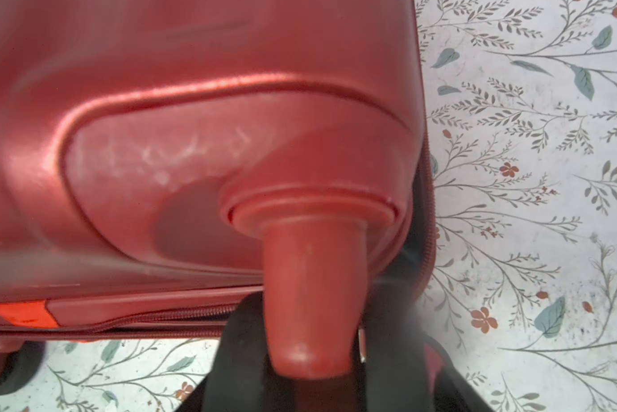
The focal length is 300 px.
<question>How far apart sideways are the gripper tips and the wheel at 23,361, and in what direction, in mm?</question>
<answer>Left 296mm</answer>
<question>What distance is the wheel at 23,361 from the camera at, in mm?</question>
<answer>283mm</answer>
